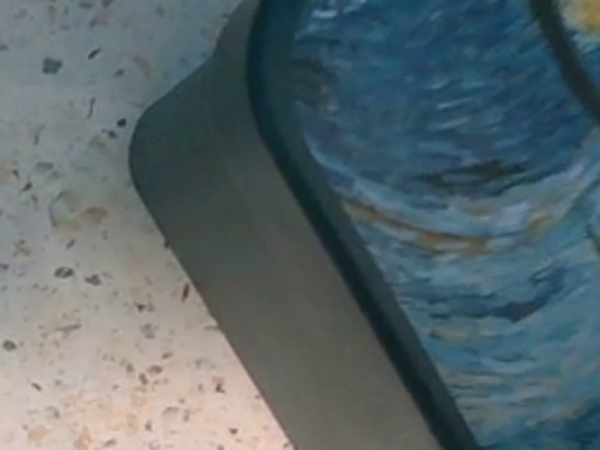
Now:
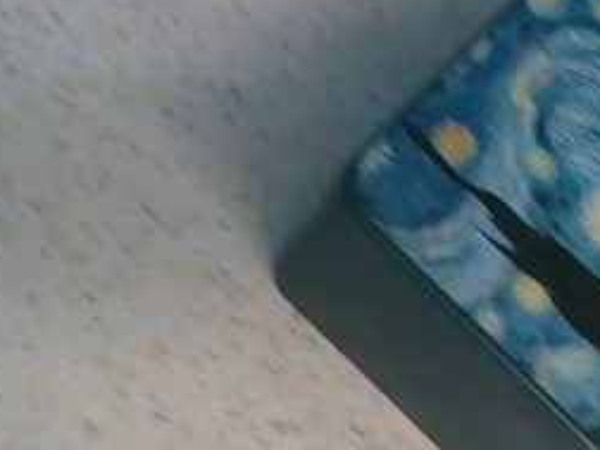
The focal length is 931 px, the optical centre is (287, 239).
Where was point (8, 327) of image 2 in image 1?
out of view
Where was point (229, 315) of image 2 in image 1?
[53, 260]
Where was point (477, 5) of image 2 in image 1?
out of view
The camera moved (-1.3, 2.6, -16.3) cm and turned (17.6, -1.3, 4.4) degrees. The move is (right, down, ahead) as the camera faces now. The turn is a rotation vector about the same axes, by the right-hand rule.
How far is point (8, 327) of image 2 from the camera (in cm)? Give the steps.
Match in image 1: out of view, so can't triangulate
Depth ~ 28.2 cm
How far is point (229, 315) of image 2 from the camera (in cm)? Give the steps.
Match in image 1: (53, 260)
Lens distortion: small
Corrected for the turn = (53, 260) rotated by (-17.6, 1.3, -4.4) degrees = (76, 575)
Parallax in y = 575 - 315 = 260 px
Pixels from centre = 575 - 239 = 336 px
Depth = (focal length * move down - pixels from centre * move ahead) / parallax = (931 * 2.6 - 336 * (-16.3)) / 260 = (2420.6 - (-5476.8)) / 260 = 7897.4 / 260 = 30.4 cm
